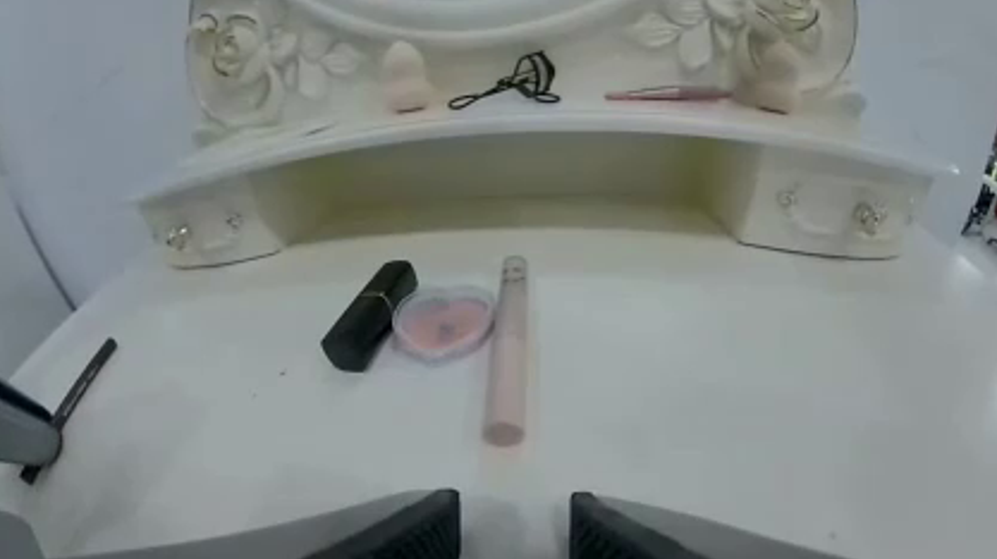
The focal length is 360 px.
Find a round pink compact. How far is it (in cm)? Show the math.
Location: (441, 321)
Edge pixels: (393, 323), (491, 323)
Span in the image = 491 - 393 = 98 px
Physical span ~ 5.0 cm
Distance = focal length * physical span / span in the image = 360 * 5.0 / 98 = 18.4 cm
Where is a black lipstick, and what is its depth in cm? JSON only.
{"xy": [369, 311], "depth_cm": 17.3}
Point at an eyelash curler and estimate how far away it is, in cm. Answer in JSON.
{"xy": [510, 82], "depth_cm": 26.0}
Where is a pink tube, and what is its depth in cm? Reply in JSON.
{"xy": [510, 345], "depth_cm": 16.2}
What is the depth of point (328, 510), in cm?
11.5
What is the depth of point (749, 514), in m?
0.101
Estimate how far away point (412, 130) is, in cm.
21.1
